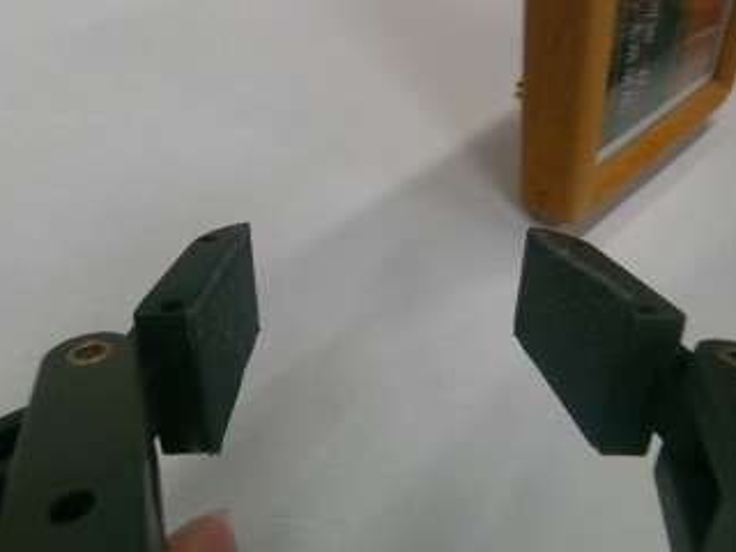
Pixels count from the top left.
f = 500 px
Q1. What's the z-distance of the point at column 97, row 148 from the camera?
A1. about 16.9 cm

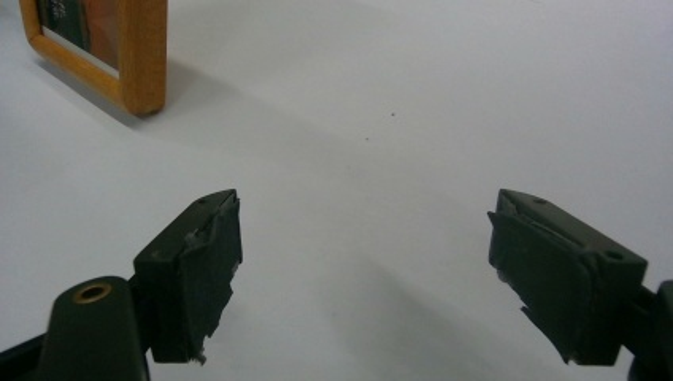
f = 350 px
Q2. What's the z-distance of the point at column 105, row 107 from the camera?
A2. about 20.6 cm

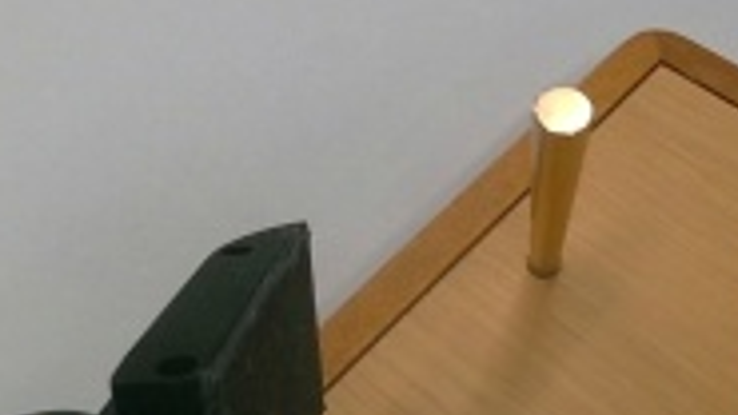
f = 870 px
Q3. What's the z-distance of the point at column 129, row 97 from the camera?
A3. about 20.4 cm

